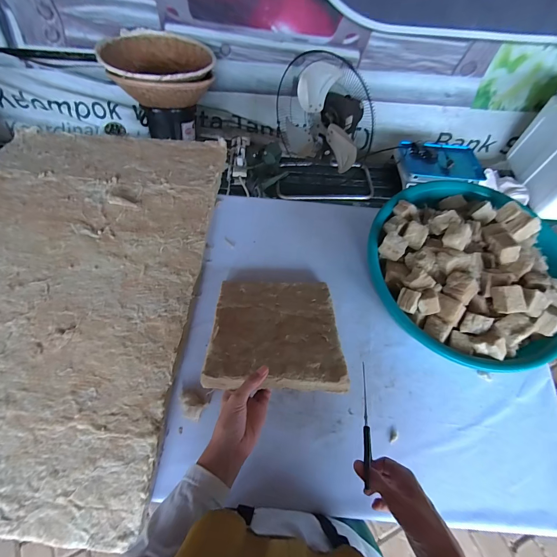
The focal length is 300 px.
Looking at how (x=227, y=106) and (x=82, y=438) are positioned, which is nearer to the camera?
(x=82, y=438)

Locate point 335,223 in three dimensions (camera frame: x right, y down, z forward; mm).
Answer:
(132, -127, 691)

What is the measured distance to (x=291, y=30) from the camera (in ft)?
4.05

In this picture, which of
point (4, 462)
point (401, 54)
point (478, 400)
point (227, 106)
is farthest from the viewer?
point (227, 106)

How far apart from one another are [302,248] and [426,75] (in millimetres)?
1216

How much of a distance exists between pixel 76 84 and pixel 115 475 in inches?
70.09

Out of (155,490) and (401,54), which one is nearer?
(155,490)

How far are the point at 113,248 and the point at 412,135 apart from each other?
1.47 m

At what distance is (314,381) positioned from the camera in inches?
17.05

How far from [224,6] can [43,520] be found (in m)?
1.61

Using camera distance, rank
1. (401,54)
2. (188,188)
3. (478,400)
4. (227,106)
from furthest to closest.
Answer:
(227,106) → (401,54) → (188,188) → (478,400)

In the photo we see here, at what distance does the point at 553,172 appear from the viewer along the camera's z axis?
117.6 centimetres

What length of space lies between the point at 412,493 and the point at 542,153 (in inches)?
58.26

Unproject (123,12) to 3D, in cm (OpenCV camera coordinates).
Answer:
(-65.9, -113.3, 126.7)

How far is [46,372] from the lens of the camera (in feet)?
1.66

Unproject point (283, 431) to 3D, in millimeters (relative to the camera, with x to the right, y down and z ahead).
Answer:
(9, 260, 506)

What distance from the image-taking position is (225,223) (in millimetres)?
657

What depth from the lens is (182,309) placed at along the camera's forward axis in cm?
55.7

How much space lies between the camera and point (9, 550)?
0.97 m

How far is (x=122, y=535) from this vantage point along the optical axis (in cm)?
42.2

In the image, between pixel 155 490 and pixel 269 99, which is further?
pixel 269 99

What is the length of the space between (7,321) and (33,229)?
0.645 feet

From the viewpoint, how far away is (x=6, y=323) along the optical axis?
1.750 feet
